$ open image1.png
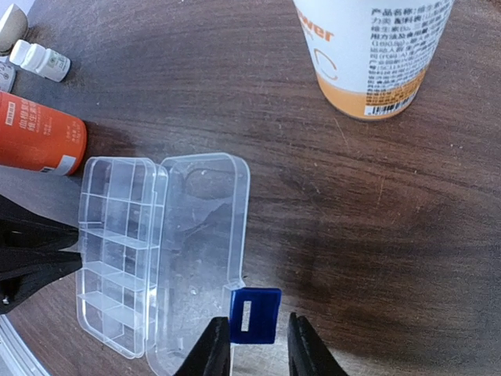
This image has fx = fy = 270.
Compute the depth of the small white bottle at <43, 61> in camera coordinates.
Its depth is about 19.3 cm.
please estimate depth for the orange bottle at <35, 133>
Maybe 14.2 cm.
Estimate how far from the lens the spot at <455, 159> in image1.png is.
About 10.3 cm.
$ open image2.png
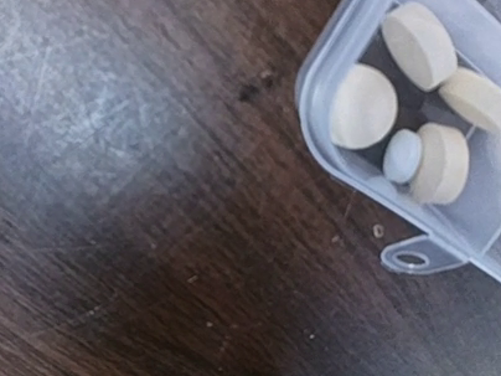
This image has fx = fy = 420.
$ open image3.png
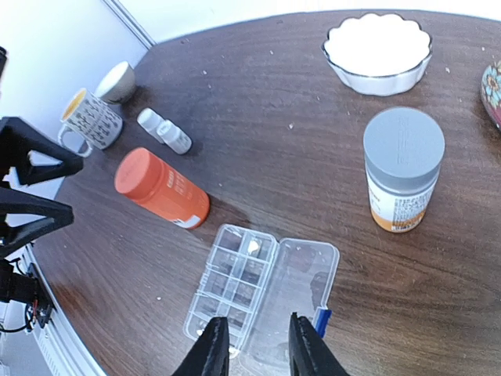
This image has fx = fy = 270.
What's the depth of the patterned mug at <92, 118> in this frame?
45.4 cm or so.
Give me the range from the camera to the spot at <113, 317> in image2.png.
I'd estimate 7.5 cm.
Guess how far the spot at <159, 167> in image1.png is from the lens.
15.4 cm from the camera.
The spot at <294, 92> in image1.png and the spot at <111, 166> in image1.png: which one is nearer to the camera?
The spot at <294, 92> in image1.png is closer.
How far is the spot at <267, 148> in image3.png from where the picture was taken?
The camera is 32.1 cm from the spot at <267, 148> in image3.png.
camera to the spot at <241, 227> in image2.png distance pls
Approximately 7.0 cm.
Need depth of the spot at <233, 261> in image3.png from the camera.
Somewhere near 26.3 cm.
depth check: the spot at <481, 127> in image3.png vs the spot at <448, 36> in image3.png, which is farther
The spot at <448, 36> in image3.png is more distant.
